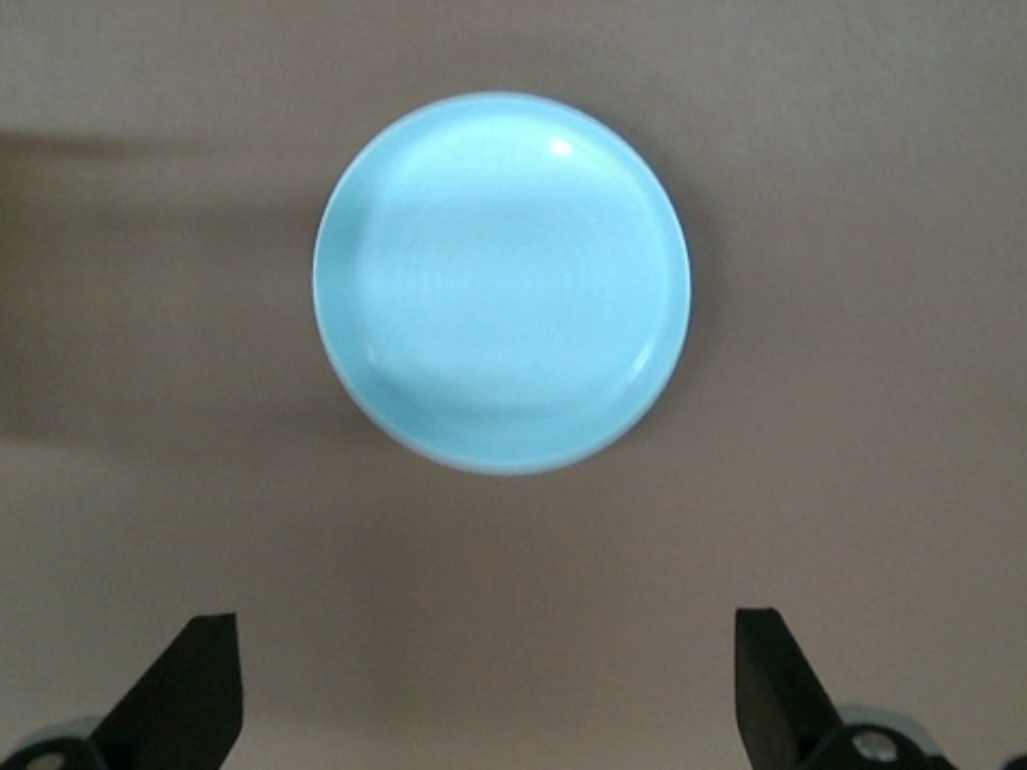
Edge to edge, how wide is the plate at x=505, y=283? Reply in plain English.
Best guess: 18.6 cm.

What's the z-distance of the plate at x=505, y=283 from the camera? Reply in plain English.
The plate at x=505, y=283 sits about 42.6 cm away.

